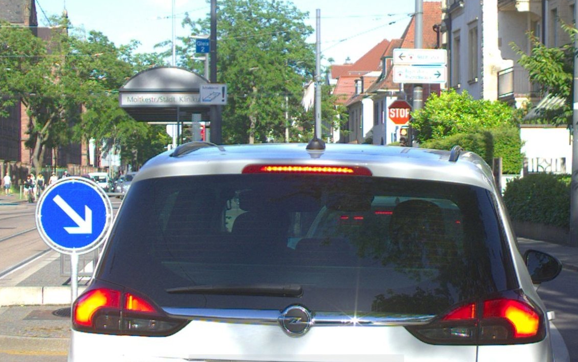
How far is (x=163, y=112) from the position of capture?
35.5 metres

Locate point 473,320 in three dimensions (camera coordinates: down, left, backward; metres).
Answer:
(0.46, -0.61, -5.76)

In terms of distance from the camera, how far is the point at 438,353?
19.2ft

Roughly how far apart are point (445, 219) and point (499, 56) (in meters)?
61.8

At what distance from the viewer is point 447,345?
19.1ft

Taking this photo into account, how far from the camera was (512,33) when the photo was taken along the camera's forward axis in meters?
66.9

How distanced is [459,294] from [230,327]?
0.77 meters

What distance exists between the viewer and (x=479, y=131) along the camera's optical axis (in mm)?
50107

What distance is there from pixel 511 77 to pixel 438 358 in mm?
61777

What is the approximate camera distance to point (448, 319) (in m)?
5.74

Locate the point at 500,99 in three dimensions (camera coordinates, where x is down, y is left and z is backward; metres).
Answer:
(-2.76, -7.20, -59.51)

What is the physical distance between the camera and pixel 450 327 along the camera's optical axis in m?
5.75

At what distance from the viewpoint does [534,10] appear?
220ft

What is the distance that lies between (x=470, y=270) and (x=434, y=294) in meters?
0.20

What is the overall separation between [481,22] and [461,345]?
6613 centimetres

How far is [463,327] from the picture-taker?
575 centimetres

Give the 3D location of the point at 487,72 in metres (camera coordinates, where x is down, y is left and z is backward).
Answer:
(-4.32, -7.98, -70.26)
